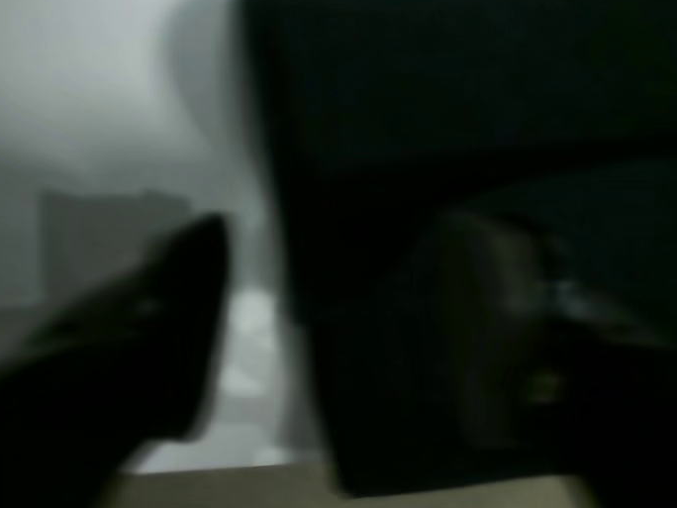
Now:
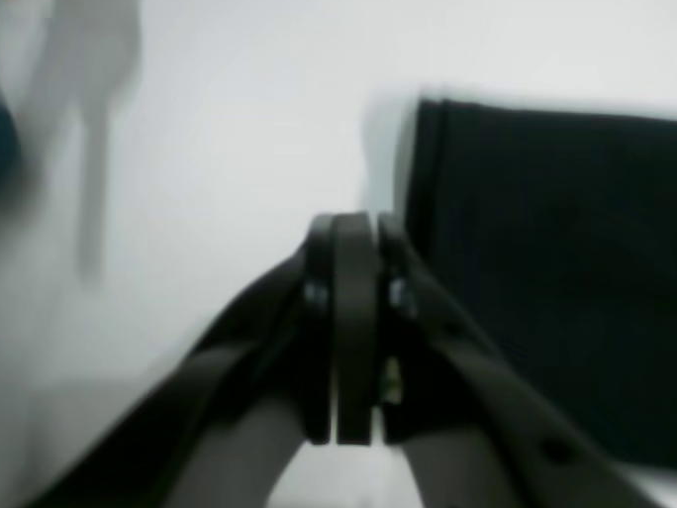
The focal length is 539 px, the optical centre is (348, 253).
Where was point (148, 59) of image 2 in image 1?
out of view
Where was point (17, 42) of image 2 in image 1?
out of view
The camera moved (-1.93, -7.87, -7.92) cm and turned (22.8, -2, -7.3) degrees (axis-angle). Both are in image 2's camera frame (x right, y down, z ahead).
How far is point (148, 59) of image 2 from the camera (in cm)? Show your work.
In image 1: out of view, so can't triangulate
Depth by eye ≈ 25.4 cm
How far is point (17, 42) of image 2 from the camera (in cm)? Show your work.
In image 1: out of view, so can't triangulate
Depth by eye ≈ 25.8 cm
